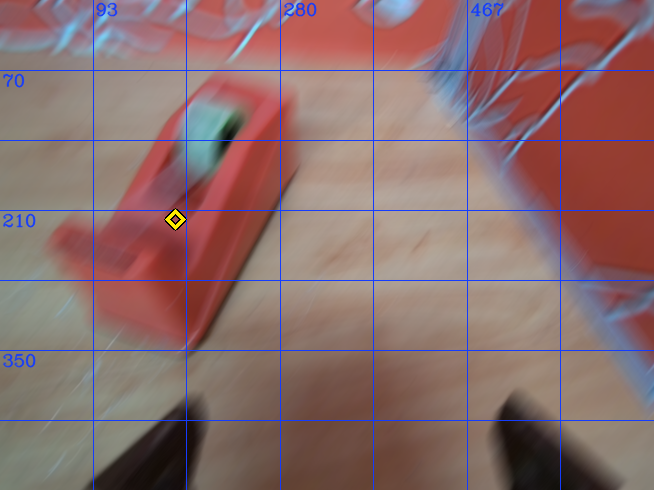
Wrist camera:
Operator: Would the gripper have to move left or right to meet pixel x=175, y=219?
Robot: left
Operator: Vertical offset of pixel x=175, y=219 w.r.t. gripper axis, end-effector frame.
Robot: 0.028 m up
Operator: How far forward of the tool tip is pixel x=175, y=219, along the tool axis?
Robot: 0.079 m
